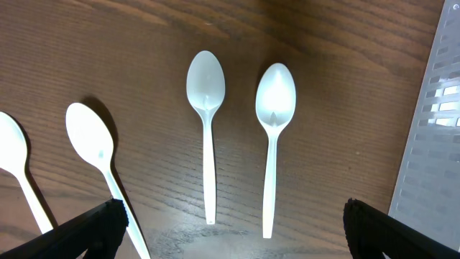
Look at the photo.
### According to the camera on the gripper, do we move up or down to point at the white spoon at (205,75)? Answer in a sentence.
Nudge it up.

### Would the hand remain short of the white spoon at (205,75) following a 30 cm forward move along its axis? Answer yes or no.
No.

